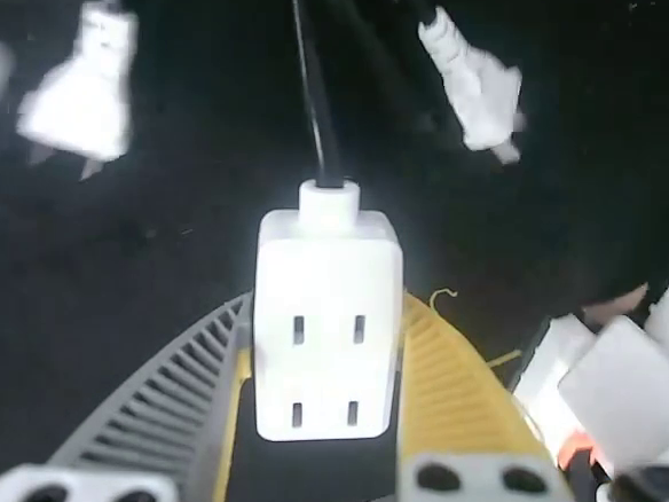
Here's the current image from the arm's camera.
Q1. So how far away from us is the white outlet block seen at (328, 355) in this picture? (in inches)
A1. About 4.7 in.

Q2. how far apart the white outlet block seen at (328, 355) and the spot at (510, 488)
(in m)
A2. About 0.054 m.

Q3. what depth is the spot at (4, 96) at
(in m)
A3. About 0.156 m.

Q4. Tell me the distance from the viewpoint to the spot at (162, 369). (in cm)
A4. About 9.8 cm.

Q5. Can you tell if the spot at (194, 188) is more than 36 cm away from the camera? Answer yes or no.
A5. No.

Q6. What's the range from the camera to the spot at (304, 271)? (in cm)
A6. About 11.4 cm.

